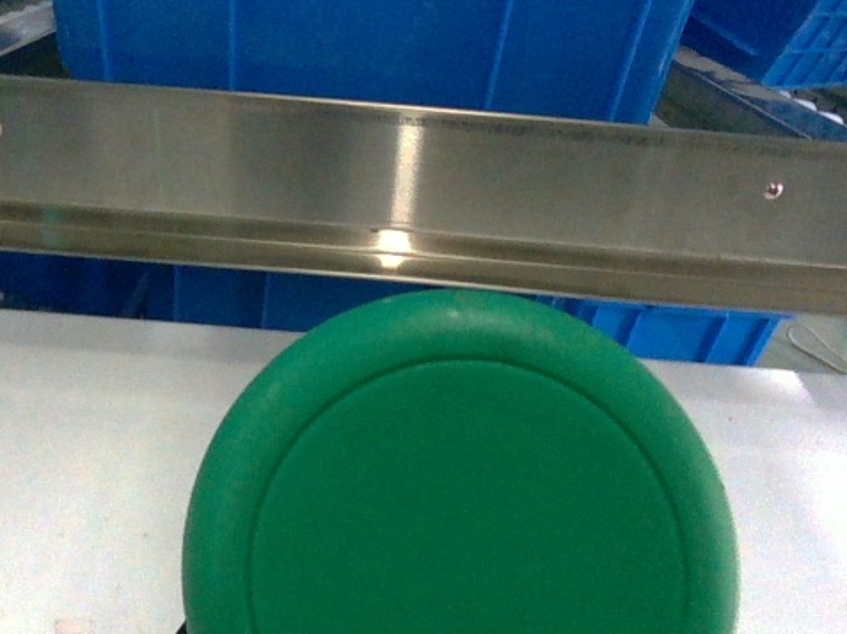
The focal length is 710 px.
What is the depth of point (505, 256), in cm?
39.5
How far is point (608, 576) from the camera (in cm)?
6.4
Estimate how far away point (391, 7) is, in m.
0.344
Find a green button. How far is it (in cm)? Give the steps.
Pixel: (462, 540)
Edges: (185, 534), (734, 534)
Apparent span = 734 − 185 = 549 px
True span ≈ 5.1 cm
Distance = focal length × true span / apparent span = 710 × 5.1 / 549 = 6.6 cm
